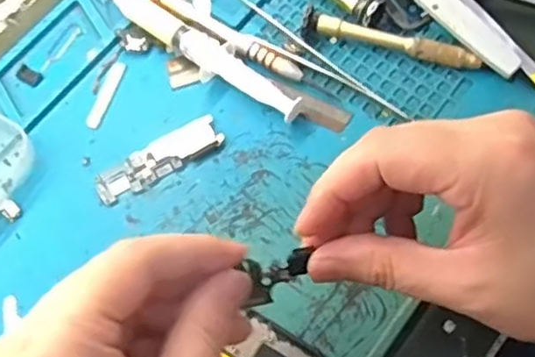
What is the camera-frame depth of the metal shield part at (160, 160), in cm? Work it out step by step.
Opposite edges: (98, 194), (215, 128)
Actual span parallel to the image plane: about 6.6 cm
Apparent span = sqrt((215 - 98)^2 + (194 - 128)^2) = 134 px
Focal length: about 670 px
Distance from the camera = focal length * actual span / apparent span = 670 * 6.6 / 134 = 33.0 cm
